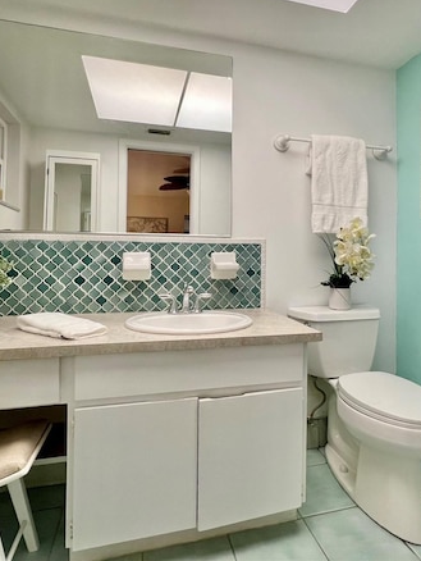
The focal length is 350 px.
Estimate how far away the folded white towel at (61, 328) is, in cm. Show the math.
Opposite edges: (17, 316), (103, 333)
Real size ≈ 29.4 cm
Size in pixels = sqrt((103 - 17)^2 + (333 - 316)^2) = 88 px
Depth = focal length * real size / size in pixels = 350 * 29.4 / 88 = 116.9 cm
